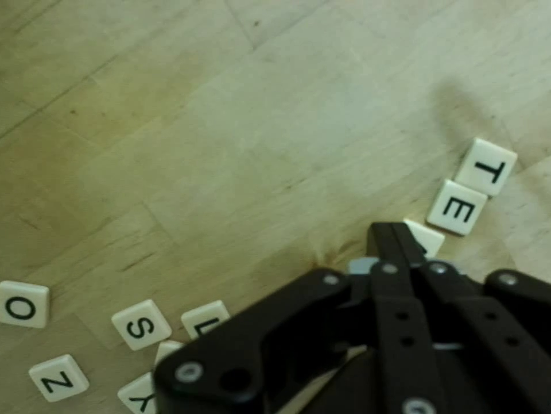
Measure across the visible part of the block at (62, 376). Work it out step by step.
Physical span ≈ 2.1 cm
Edge pixels: (36, 386), (81, 370)
Apparent span = sqrt((81 - 36)^2 + (386 - 370)^2) = 48 px
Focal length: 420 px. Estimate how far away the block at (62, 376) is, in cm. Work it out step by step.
Distance = focal length * physical span / apparent span = 420 * 2.1 / 48 = 18.4 cm
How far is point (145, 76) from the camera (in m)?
0.150
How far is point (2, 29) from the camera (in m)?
0.143
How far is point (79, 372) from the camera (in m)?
0.188
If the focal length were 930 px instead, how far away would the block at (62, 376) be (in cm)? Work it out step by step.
Distance = focal length * physical span / apparent span = 930 * 2.1 / 48 = 40.7 cm
